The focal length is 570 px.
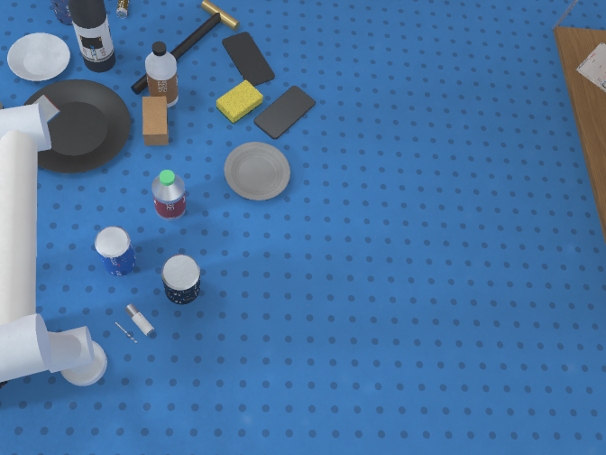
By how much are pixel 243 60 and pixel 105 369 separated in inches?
31.98

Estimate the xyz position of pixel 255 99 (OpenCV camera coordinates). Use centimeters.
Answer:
(-11.4, -30.7, 137.2)

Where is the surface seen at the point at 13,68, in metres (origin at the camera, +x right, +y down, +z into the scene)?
(-0.682, -0.375, 1.315)

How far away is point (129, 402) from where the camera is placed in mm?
1088

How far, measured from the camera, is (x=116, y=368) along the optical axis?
1.108 m

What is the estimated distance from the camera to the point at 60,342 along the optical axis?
2.545 feet

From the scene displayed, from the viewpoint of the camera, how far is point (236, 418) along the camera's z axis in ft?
3.639

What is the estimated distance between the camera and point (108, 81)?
1.365m

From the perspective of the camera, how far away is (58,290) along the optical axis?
1149 millimetres

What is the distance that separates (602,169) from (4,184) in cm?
136.8

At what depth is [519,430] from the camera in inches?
46.94

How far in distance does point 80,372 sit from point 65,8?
87.1 cm

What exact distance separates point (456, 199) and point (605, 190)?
1.254 ft

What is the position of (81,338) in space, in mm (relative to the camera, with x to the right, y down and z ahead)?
(-374, 188, 949)

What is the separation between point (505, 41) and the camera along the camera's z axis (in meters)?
1.617

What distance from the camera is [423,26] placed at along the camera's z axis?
5.228ft

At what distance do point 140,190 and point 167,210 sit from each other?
113 millimetres
